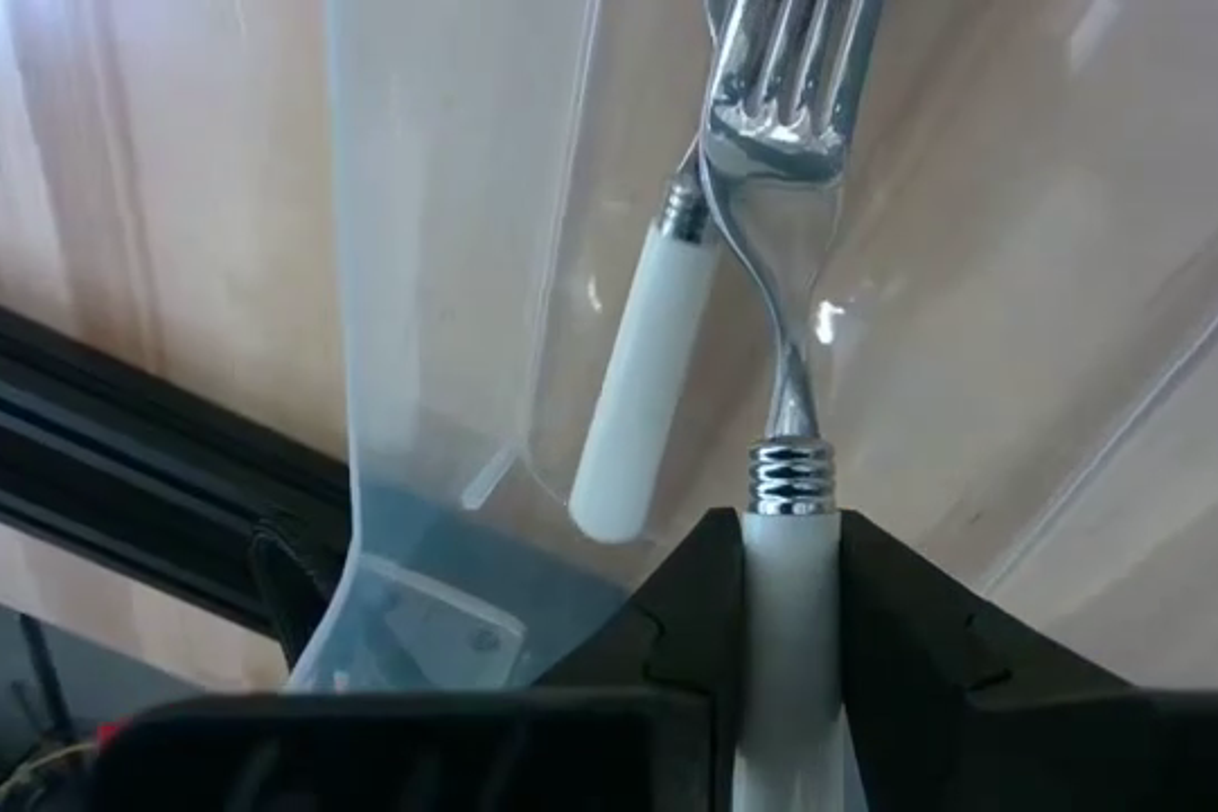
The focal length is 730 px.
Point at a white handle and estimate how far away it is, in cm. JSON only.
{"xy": [612, 488], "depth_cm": 16.5}
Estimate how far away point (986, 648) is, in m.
0.064
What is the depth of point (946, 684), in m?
0.061
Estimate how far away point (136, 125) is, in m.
0.152
